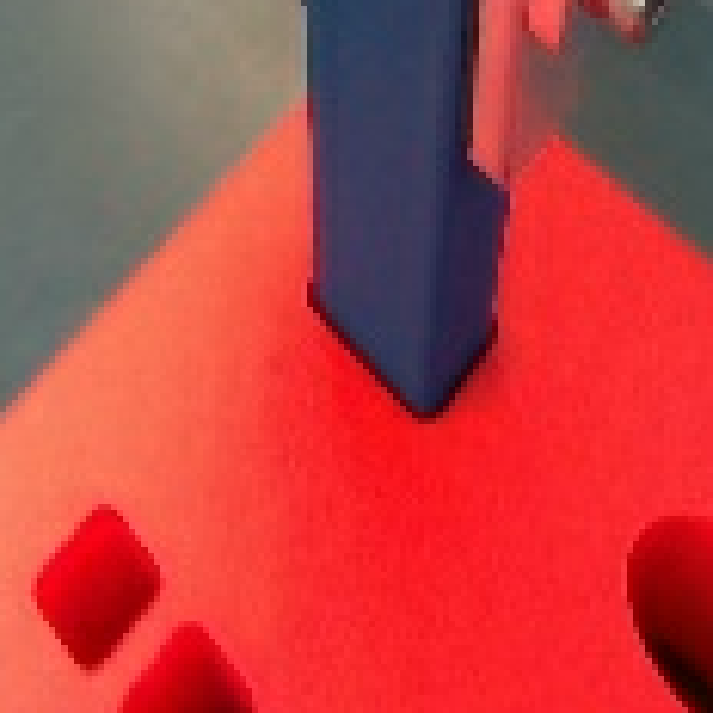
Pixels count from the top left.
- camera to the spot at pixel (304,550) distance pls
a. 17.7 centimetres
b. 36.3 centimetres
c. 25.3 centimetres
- a
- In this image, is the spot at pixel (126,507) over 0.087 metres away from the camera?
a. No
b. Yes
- b
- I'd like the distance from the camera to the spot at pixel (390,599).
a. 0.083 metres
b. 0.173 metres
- b
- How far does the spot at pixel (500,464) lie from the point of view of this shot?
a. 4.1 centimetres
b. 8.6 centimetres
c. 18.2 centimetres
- c
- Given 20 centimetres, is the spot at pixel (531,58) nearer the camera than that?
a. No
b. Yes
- b
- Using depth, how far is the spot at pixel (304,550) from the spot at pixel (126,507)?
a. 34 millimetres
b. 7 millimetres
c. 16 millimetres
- a
